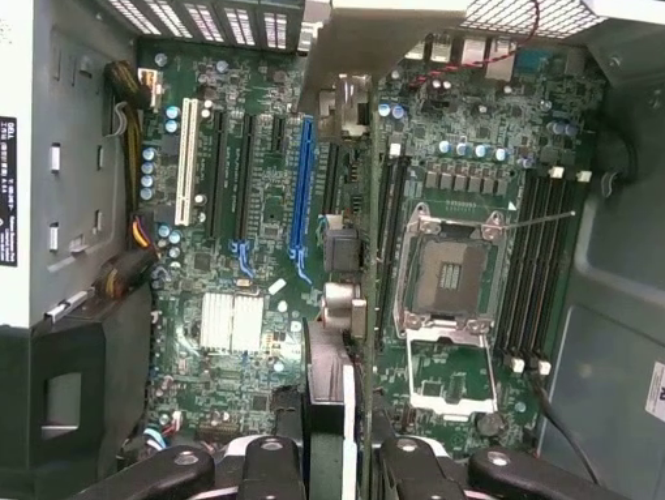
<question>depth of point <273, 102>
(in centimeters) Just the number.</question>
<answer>35.7</answer>
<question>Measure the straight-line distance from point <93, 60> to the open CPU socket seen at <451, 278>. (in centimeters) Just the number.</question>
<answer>27.7</answer>
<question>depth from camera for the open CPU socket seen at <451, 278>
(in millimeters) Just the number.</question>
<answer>388</answer>
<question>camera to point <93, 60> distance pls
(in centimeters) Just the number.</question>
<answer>27.1</answer>
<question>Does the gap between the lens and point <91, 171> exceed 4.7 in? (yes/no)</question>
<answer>yes</answer>
